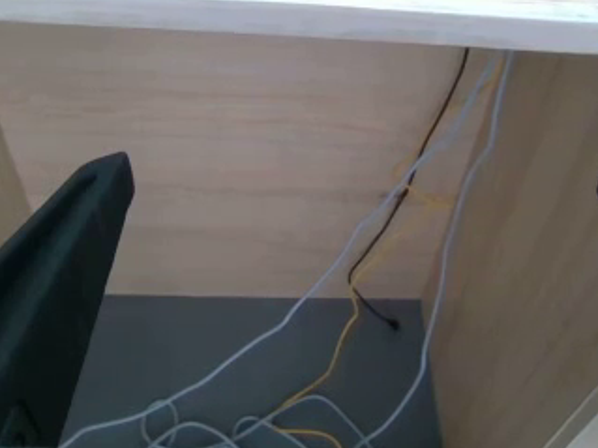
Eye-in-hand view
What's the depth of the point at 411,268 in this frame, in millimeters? I'd say 1189 millimeters.
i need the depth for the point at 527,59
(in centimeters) About 76.7 centimeters from the camera.
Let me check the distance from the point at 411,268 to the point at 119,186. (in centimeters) They're about 109.4 centimeters apart.
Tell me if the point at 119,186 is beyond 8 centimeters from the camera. yes
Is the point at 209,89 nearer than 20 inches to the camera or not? no
